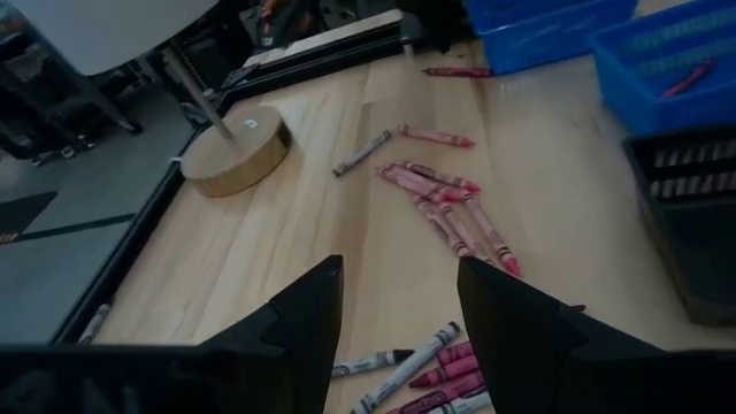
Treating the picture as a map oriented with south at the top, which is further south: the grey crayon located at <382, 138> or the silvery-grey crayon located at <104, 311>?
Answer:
the grey crayon
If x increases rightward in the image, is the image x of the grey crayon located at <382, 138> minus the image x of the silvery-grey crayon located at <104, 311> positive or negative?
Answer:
positive
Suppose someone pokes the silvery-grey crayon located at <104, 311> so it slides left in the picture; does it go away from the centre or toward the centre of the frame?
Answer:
away from the centre
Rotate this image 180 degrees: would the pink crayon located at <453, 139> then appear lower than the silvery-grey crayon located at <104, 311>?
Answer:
yes
